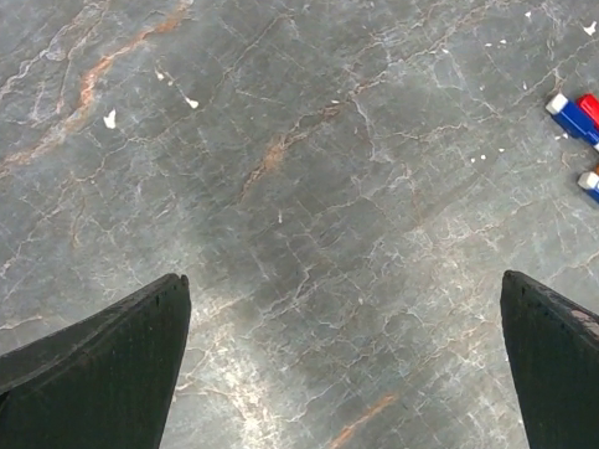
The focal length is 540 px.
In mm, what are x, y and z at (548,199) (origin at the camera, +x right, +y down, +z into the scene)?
(166, -17, 341)

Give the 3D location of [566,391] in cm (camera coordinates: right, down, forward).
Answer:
(5.1, 3.2, 9.9)

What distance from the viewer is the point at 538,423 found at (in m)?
0.115

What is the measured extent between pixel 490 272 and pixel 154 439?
266 millimetres

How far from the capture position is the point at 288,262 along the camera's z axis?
0.330 m

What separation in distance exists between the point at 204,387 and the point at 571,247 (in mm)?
252

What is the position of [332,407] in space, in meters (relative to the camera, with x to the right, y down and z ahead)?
(0.021, 0.113, 0.334)

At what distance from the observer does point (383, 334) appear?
335 mm

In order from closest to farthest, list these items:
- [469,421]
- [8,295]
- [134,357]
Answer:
1. [134,357]
2. [8,295]
3. [469,421]

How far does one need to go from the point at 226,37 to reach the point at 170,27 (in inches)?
1.28

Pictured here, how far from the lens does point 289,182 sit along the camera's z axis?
32.9 centimetres

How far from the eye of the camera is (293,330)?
0.331 metres

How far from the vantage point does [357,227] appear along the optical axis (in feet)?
1.091

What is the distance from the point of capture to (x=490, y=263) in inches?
13.36

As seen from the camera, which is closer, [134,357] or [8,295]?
[134,357]

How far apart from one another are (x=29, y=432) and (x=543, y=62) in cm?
35.6

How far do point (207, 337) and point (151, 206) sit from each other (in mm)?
84

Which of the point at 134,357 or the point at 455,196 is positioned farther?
the point at 455,196

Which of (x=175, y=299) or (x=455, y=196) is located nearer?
(x=175, y=299)

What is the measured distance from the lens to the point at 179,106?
12.72 inches

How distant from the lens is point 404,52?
33.2 cm

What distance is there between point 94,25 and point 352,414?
279 mm

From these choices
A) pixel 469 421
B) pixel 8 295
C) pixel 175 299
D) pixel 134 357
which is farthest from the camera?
pixel 469 421
